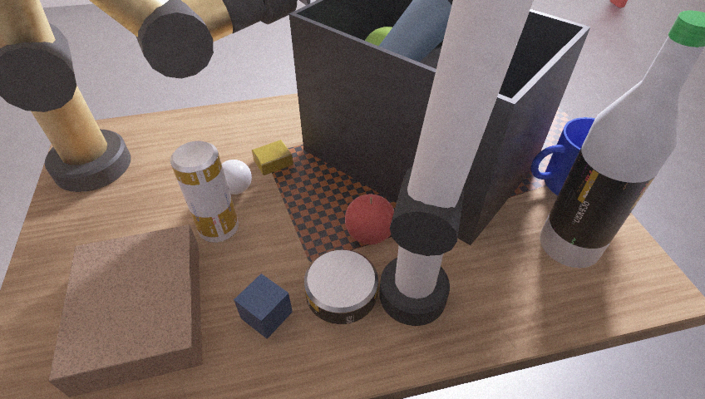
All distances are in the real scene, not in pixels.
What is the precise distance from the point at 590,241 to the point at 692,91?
6.602 ft

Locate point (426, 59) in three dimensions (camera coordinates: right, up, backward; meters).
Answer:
(0.101, 0.190, -0.608)

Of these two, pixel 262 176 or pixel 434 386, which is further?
pixel 262 176

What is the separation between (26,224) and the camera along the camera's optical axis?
2.007 feet

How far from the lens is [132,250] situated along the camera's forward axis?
527 mm

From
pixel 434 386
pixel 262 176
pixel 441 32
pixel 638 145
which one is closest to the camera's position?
pixel 638 145

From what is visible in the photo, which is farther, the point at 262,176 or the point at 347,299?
the point at 262,176

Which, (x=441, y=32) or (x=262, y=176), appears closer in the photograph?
(x=441, y=32)

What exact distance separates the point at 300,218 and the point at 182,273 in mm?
174

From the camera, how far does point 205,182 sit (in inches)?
20.04

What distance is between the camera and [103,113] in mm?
1912

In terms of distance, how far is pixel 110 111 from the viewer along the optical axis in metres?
1.920

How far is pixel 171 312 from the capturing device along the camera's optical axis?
472 millimetres

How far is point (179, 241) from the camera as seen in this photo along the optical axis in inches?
21.11

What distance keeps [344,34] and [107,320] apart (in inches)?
15.86

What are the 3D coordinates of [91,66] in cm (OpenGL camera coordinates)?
(-126.0, 64.5, -217.3)

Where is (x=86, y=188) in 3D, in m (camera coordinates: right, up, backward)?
(-0.382, 0.016, -0.645)

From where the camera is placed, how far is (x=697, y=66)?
7.053 ft

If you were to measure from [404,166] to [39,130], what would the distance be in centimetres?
185.2

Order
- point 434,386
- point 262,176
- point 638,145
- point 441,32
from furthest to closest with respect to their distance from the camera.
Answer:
point 262,176 → point 441,32 → point 434,386 → point 638,145

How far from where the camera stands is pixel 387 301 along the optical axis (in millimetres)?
499

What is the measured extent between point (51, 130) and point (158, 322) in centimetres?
32.4

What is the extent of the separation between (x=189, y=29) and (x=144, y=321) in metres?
0.338
